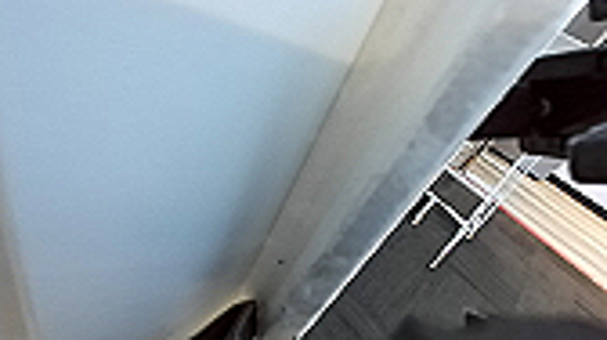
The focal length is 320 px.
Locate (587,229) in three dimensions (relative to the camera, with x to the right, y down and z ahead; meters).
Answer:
(2.360, 0.415, 2.635)

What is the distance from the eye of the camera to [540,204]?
8.828 ft

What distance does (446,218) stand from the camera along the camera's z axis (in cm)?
203.5

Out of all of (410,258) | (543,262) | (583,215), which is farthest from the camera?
(583,215)

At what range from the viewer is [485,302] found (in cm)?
160.5

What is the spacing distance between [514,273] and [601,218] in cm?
182.1

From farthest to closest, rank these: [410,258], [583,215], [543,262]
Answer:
[583,215] → [543,262] → [410,258]

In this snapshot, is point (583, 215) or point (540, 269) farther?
point (583, 215)

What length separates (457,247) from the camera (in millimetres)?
1854

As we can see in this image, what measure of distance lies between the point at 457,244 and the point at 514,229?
0.677m

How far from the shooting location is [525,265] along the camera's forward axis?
1.952m

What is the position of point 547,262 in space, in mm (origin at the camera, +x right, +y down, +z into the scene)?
(1591, 533, 2062)

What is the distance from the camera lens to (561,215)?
8.782 ft

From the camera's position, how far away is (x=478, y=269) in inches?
69.89

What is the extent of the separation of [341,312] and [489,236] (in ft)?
4.318

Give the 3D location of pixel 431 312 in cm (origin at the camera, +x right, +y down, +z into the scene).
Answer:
(59.0, 59.5, 143.5)

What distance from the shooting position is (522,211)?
2483 mm

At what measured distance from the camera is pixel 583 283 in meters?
2.026

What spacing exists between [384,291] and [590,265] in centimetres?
180.6

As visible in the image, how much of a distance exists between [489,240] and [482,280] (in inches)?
15.88

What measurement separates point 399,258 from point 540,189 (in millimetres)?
2173

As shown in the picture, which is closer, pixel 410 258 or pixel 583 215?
pixel 410 258
